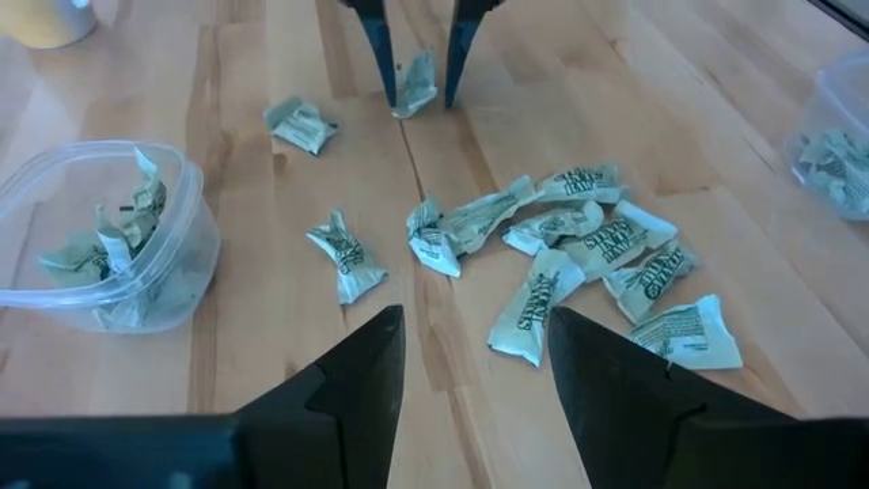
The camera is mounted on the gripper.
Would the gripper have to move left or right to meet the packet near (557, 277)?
Right
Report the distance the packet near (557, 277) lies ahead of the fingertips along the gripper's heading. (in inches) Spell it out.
Four inches
